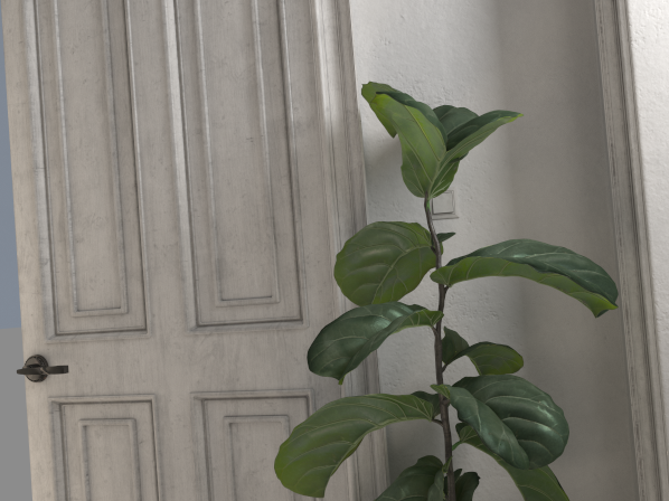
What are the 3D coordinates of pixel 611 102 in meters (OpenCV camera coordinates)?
(0.63, -0.34, 2.21)

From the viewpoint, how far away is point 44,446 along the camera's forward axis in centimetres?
297

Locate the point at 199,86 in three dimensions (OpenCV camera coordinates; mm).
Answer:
(-363, -445, 2723)

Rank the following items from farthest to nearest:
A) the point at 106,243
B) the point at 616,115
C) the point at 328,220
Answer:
the point at 106,243, the point at 328,220, the point at 616,115

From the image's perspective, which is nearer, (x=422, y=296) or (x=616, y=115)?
(x=616, y=115)

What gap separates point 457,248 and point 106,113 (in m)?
1.10

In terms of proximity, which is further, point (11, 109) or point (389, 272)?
point (11, 109)

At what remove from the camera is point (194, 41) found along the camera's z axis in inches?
108

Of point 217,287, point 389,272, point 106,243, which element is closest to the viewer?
point 389,272

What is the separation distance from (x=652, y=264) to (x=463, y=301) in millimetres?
543

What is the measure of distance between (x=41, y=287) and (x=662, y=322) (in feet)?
5.83

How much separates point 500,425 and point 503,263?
350 millimetres

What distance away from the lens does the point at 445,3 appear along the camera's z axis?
2513 mm

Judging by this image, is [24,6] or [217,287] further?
[24,6]

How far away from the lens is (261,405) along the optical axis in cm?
266

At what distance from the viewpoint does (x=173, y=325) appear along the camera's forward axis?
9.05 feet

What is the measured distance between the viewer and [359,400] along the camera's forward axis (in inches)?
86.4

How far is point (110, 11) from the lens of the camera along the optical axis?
287 centimetres

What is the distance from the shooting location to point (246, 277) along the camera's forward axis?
268 cm

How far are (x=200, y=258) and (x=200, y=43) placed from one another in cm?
59

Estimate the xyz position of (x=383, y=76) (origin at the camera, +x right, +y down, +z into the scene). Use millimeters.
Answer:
(124, -444, 2522)

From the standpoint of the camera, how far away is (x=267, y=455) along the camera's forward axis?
2.65m

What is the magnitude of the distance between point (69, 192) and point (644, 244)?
5.47 ft
